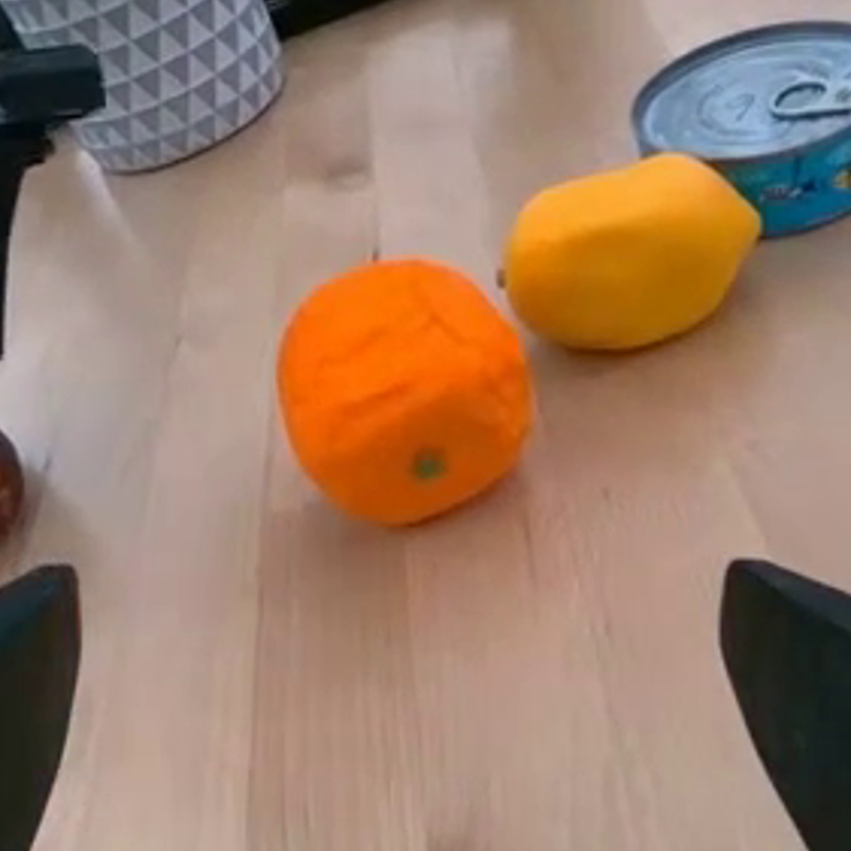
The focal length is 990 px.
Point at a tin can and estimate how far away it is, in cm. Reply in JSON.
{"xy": [779, 104], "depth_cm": 33.0}
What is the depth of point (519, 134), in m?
0.436
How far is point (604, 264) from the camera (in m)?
0.292
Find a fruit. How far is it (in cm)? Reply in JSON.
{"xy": [401, 361], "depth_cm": 25.7}
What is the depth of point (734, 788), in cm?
21.2
